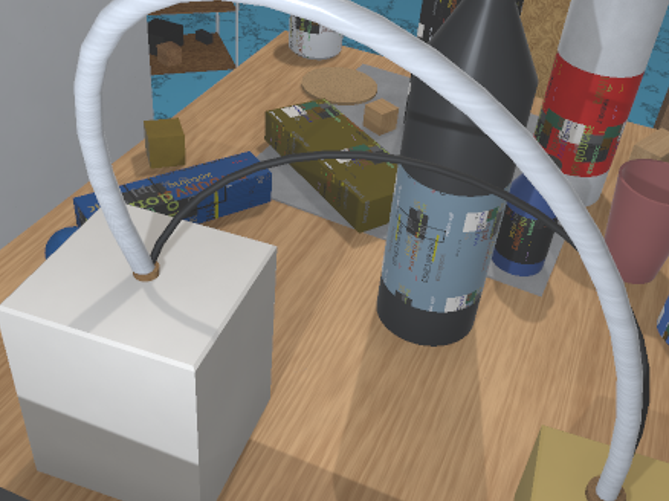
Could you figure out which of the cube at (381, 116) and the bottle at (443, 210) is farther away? the cube
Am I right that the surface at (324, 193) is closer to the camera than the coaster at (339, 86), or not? yes
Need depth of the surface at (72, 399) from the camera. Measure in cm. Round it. 46 cm
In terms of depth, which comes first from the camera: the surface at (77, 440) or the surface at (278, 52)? the surface at (77, 440)
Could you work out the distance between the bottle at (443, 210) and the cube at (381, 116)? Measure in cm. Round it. 36 cm
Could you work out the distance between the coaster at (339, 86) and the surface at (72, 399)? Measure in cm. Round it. 63 cm
